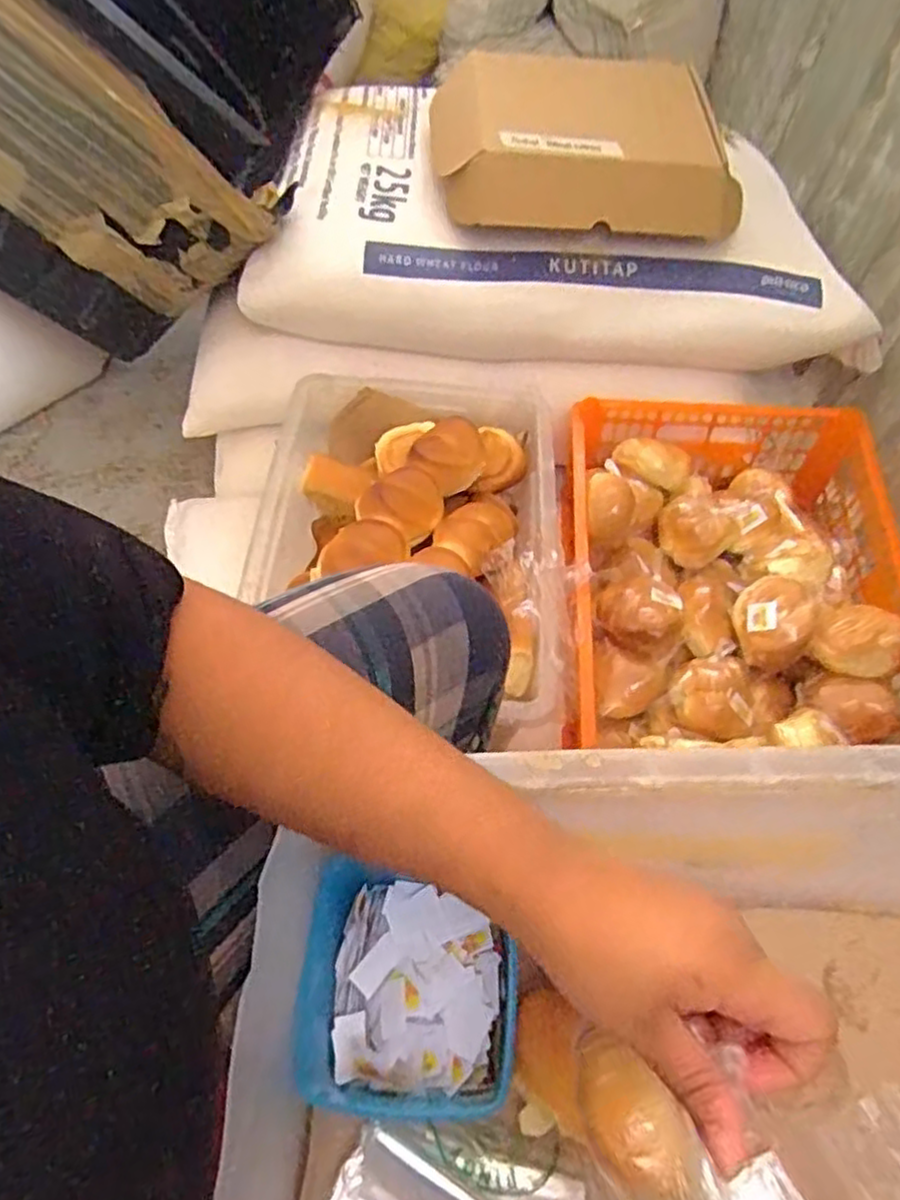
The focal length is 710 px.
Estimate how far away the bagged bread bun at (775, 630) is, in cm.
67.0
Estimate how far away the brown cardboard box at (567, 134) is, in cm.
78.9
